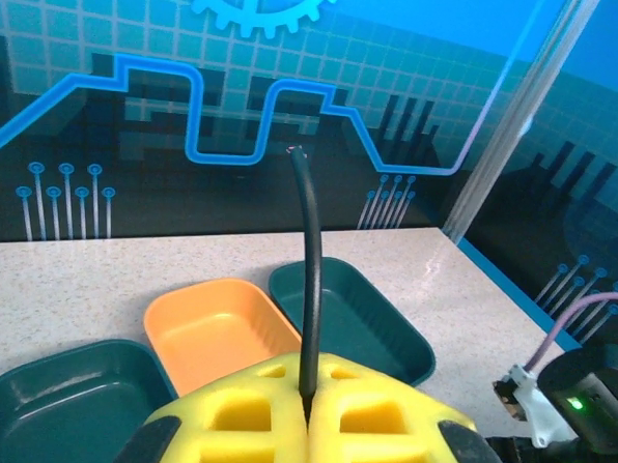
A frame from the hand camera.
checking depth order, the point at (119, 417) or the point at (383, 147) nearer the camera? The point at (119, 417).
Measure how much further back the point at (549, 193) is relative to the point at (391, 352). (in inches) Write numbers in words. Nine inches.
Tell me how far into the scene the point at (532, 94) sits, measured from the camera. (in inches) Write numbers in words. Thirty-two inches.
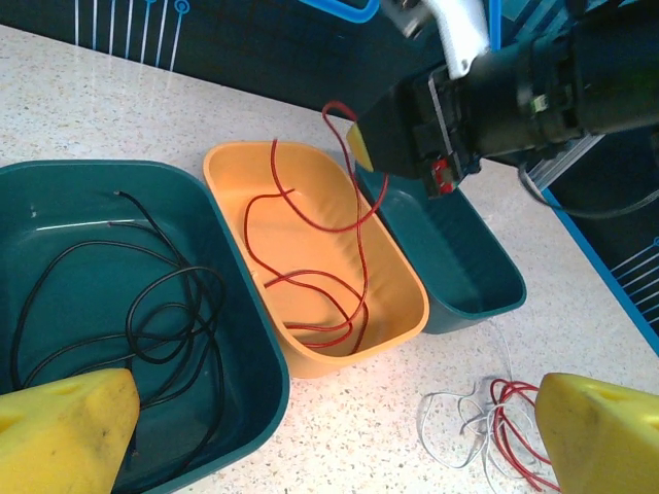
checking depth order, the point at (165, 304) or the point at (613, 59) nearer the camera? The point at (613, 59).
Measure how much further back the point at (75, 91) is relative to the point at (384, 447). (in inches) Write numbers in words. Four inches.
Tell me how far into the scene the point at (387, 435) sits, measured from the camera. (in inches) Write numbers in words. Fourteen inches.
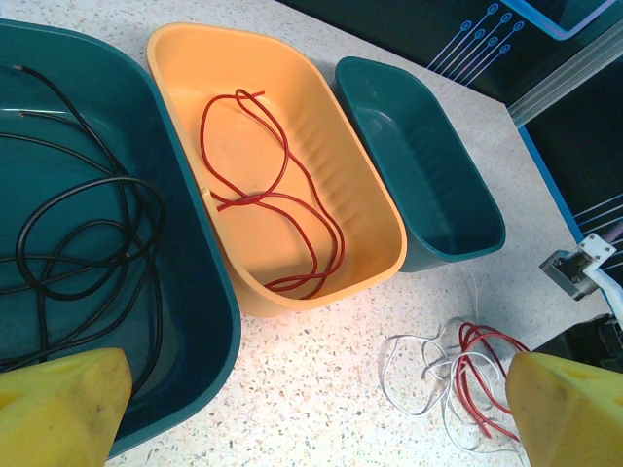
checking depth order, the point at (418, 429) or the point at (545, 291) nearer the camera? The point at (418, 429).
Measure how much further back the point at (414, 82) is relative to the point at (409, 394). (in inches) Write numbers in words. Six inches.
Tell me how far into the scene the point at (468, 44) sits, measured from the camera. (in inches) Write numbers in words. Twenty-five inches.
